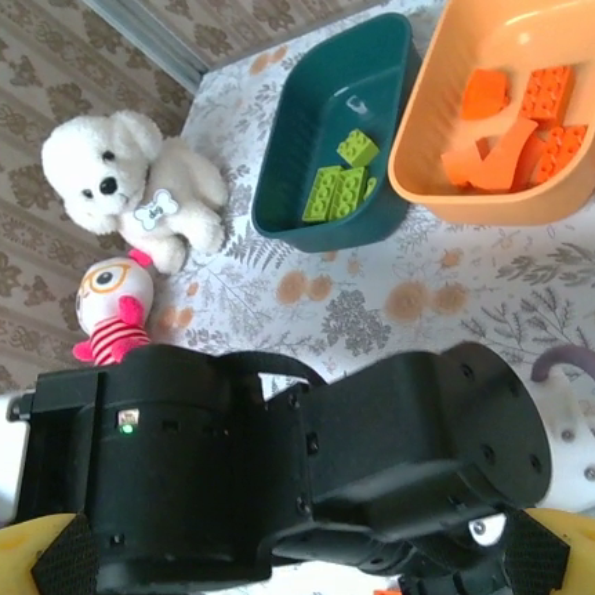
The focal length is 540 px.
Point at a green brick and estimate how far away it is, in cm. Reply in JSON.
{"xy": [356, 151], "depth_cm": 56.2}
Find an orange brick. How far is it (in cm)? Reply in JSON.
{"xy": [550, 86], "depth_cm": 43.6}
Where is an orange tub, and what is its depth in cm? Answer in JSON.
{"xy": [517, 37], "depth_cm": 49.8}
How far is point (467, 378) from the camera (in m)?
0.170
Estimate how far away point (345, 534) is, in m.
0.208
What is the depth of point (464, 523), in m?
0.172
